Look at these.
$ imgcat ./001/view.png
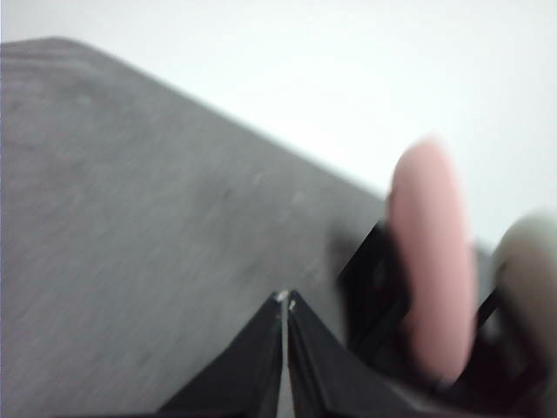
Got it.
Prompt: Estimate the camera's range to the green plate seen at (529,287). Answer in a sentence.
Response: The green plate seen at (529,287) sits about 35.7 centimetres away.

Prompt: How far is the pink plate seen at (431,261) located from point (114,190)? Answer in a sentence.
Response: It comes to 29.0 centimetres.

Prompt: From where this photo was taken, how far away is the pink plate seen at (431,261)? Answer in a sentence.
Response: The camera is 28.9 centimetres from the pink plate seen at (431,261).

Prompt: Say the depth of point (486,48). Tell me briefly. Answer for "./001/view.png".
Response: Estimated at 64.5 centimetres.

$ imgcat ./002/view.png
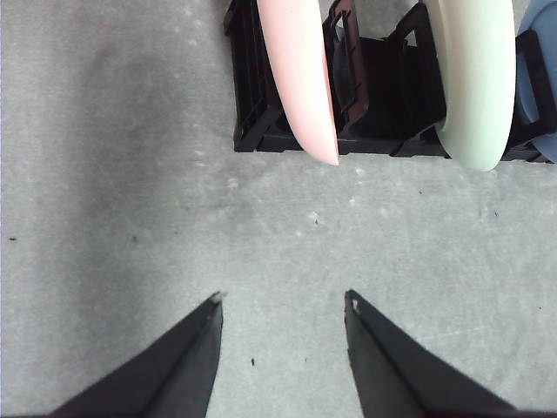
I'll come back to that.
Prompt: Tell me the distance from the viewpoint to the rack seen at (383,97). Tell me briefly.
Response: Estimated at 38.2 centimetres.

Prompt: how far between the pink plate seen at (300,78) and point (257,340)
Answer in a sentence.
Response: My estimate is 19.3 centimetres.

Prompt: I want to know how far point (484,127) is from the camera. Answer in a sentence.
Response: It's 26.9 centimetres away.

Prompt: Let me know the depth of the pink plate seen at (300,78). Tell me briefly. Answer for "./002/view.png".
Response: Close to 21.8 centimetres.

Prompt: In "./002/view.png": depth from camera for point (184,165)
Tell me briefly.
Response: About 30.8 centimetres from the camera.

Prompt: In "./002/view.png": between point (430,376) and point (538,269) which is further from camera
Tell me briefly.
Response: Looks like point (538,269).

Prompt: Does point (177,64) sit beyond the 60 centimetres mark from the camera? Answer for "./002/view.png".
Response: No

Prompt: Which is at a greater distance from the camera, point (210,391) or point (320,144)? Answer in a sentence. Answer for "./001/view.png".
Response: Point (320,144) is further.

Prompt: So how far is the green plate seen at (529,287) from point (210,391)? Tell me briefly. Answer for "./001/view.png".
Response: About 36.9 centimetres apart.

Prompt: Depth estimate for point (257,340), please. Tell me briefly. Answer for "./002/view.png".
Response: 30.1 centimetres, roughly.

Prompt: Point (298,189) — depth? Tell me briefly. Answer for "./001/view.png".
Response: 60.8 centimetres.

